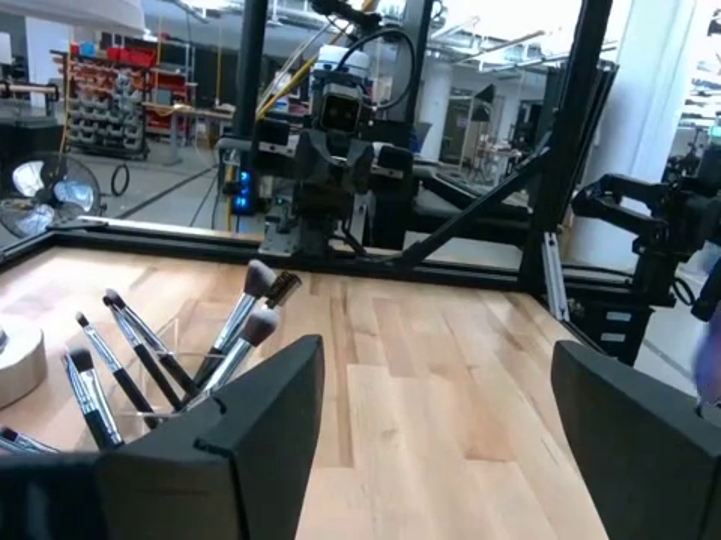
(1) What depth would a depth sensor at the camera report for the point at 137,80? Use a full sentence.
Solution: The estimated depth of the point at 137,80 from the camera is 4.51 m.
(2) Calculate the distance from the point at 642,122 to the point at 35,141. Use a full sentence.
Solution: The direct distance between the point at 642,122 and the point at 35,141 works out to 4.14 m.
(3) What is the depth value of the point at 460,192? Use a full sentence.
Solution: The point at 460,192 appears at a camera distance of 1.10 m.
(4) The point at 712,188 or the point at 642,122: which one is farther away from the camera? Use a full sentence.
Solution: Out of the point at 712,188 and the point at 642,122, the one further from the camera is the point at 642,122.
